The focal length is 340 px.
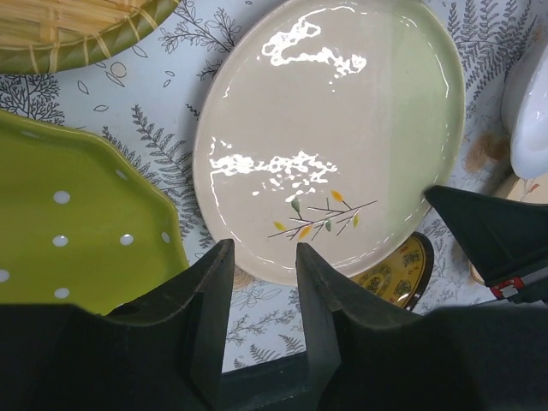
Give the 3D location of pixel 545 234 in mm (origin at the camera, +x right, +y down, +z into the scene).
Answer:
(189, 17, 225)

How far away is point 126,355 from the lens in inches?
1.69

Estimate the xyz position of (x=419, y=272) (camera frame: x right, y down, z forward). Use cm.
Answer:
(17.2, 7.2, 37.8)

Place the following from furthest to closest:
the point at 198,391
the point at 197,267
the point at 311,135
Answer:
the point at 311,135 > the point at 197,267 > the point at 198,391

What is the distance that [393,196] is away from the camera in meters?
0.301

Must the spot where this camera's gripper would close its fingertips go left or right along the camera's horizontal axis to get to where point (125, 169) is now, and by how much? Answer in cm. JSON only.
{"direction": "left", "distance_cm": 7.2}

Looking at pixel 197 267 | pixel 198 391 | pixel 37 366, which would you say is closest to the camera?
pixel 37 366

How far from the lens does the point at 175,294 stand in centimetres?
8.5

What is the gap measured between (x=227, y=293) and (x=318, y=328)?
0.045m

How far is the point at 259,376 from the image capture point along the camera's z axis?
1.103 ft

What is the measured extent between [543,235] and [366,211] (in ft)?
0.401

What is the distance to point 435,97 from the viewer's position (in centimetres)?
27.9

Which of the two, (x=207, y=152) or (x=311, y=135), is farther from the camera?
(x=311, y=135)

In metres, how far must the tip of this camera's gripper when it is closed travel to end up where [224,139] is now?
0.085

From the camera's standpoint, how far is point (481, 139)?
34.9cm

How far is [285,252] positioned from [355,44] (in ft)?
0.510

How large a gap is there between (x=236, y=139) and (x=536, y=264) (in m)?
0.213

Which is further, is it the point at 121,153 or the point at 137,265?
the point at 137,265

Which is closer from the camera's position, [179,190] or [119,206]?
[119,206]

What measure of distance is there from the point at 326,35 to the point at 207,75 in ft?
0.260

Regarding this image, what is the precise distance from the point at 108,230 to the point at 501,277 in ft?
0.854

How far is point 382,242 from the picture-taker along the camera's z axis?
31.7 centimetres

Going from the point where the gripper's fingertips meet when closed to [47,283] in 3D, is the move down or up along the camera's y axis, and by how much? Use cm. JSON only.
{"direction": "down", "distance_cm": 2.4}

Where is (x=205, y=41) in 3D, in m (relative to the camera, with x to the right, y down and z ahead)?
(-0.034, -0.091, 0.182)

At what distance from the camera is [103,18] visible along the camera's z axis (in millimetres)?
140

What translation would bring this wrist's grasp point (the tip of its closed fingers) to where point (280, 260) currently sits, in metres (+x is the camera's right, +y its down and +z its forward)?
(0.012, 0.023, 0.119)

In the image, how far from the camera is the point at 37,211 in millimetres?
168
